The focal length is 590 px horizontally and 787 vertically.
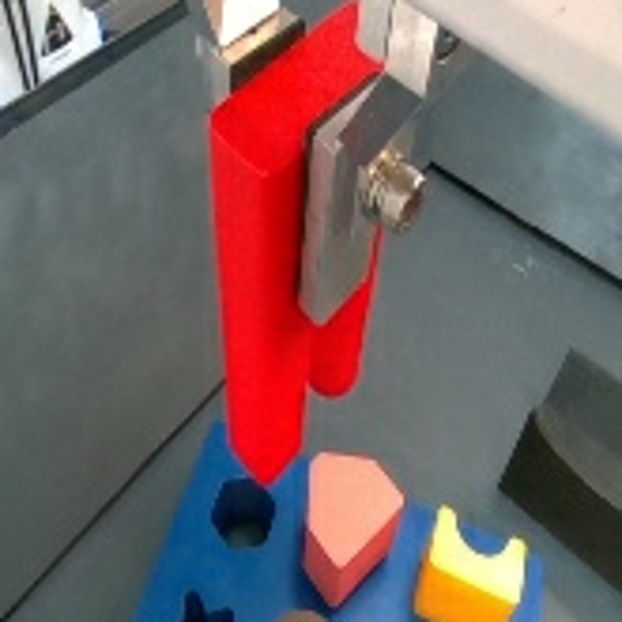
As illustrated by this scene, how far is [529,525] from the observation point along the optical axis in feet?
1.474

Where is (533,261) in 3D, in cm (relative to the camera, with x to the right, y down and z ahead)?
(21.6, -3.5, 60.4)

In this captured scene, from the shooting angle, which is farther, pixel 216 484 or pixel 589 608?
pixel 589 608

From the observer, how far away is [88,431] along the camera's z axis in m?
0.420

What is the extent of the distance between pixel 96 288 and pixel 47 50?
0.807 ft

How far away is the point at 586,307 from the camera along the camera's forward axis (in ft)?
1.887

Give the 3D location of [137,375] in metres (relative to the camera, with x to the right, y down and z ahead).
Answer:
(-0.135, 0.037, 0.447)

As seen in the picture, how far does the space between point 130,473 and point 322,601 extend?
0.173m

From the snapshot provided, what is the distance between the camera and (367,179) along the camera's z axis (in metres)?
0.117

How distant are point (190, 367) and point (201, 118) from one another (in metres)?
0.156

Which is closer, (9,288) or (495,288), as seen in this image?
(9,288)

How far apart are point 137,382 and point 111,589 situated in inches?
4.63

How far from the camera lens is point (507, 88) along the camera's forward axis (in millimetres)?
640

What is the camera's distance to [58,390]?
40.8cm

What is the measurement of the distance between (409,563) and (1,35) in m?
0.505

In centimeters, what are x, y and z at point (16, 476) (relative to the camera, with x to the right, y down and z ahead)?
(-20.4, 8.6, 38.6)

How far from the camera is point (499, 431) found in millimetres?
493

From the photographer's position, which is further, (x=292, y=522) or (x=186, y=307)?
(x=186, y=307)

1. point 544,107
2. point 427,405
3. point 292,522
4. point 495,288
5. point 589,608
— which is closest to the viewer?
point 292,522

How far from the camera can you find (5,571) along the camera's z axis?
37.8cm

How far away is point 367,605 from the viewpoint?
1.166ft

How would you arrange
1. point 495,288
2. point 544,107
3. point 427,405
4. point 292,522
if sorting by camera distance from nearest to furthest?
point 292,522
point 427,405
point 495,288
point 544,107

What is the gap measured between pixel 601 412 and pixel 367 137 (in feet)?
1.433
